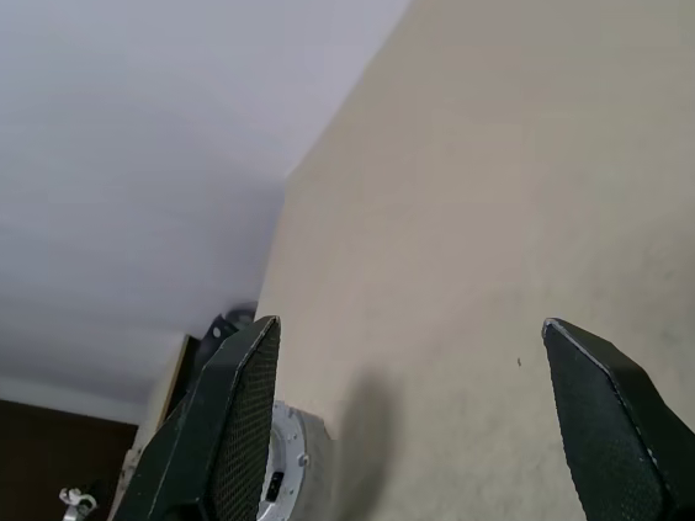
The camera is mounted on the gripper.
How far do you reckon the surface at column 471, row 441 is from the surface at column 362, row 397? No need to be exact. Tell me briefly.
Roughly 11 cm.
What's the distance between the surface at column 232, row 370 and the surface at column 638, row 423? No need to be exact. Tell me briefly.
Approximately 6 cm.
Estimate the camera's range to the surface at column 656, row 474. No need to be exact. Tell me briefly.
The camera is 6 cm from the surface at column 656, row 474.
What's the 3D distance the surface at column 656, row 474 to the surface at column 526, row 509? No need to be exact. Tell me briefly.
Approximately 14 cm.
Figure out whether the surface at column 362, row 397 or the surface at column 622, row 418 is nearer the camera. Tell me briefly.
The surface at column 622, row 418, by the look of it.
For this image, determine the depth of the surface at column 232, row 370. No need to be exact. Tell me briefly.
Somewhere near 8 cm.
Quick one: depth of the surface at column 638, row 423? No need to be exact. Tell me briefly.
Maybe 7 cm.
What is the depth value of the surface at column 471, row 441? No need to be exact. Tell me briefly.
Somewhere near 23 cm.
